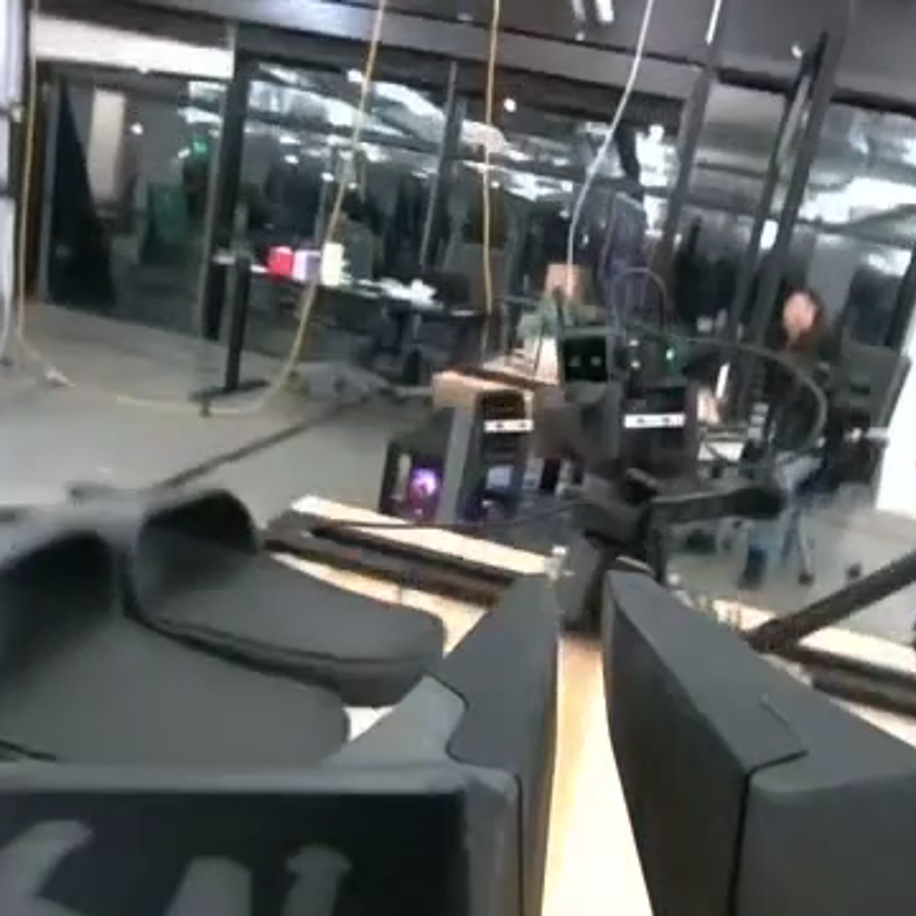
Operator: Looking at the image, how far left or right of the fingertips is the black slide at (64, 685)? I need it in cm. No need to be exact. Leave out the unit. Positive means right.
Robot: -18
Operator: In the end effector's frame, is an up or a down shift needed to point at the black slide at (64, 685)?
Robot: down
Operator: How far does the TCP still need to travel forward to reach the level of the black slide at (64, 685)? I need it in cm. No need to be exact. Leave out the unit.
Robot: 17
